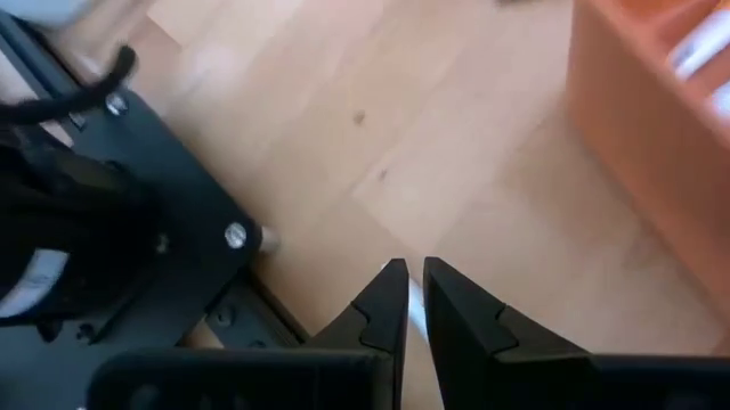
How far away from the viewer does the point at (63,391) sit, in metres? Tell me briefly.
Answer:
The point at (63,391) has a depth from the camera of 0.165m.
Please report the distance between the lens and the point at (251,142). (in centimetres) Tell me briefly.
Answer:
Looking through the camera, the point at (251,142) is about 20.5cm away.
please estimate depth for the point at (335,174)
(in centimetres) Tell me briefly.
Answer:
The distance between the lens and the point at (335,174) is 18.4cm.
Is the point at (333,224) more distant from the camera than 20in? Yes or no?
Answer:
no
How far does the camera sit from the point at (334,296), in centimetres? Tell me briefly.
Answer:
The range from the camera to the point at (334,296) is 17.1cm.
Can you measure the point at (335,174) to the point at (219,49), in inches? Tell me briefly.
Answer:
As the crow flies, the point at (335,174) to the point at (219,49) is 4.8in.
